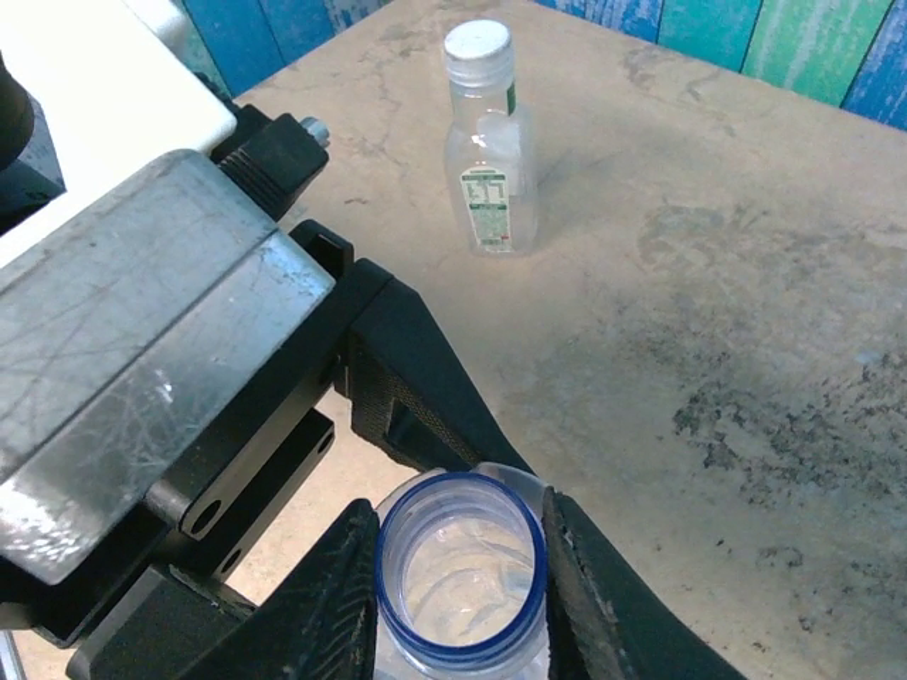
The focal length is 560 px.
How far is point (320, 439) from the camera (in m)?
0.159
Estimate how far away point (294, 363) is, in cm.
11.9
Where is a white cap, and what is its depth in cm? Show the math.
Pixel: (476, 46)
Edge pixels: (445, 53), (513, 53)
Size in the image = 513 - 445 = 68 px
Actual size: about 3.9 cm
Depth = focal length * actual size / size in the image = 560 * 3.9 / 68 = 32.1 cm
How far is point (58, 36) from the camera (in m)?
0.069
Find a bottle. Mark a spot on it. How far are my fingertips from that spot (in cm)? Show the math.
Where the fingertips would meet: at (462, 526), depth: about 9.6 cm
Bottle: at (489, 159), depth: about 35.9 cm
Forward = object depth - fingertip depth = 35.9 - 9.6 = 26.3 cm
Right of the fingertips: about 2.2 cm
Down from the fingertips: about -14.7 cm
Total distance = sqrt(forward^2 + right^2 + down^2) = sqrt(26.3^2 + 2.2^2 + (-14.7)^2) = 30.2 cm
